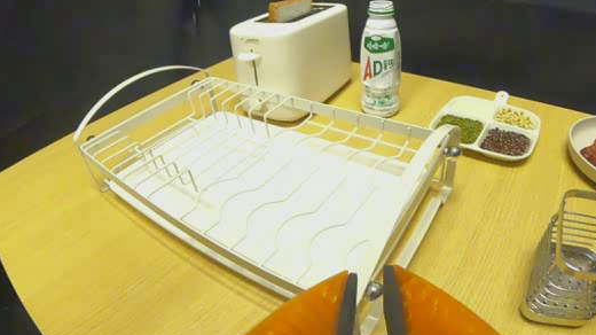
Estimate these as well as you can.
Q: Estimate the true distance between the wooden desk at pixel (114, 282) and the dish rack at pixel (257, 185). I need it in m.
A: 0.213 meters.
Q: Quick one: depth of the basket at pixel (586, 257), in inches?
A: 10.3 inches.
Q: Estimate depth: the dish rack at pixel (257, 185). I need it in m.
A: 0.443 meters.
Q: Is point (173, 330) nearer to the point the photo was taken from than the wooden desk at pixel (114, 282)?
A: Yes.
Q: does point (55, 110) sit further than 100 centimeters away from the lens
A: No.
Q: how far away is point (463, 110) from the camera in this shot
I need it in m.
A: 0.541 meters.
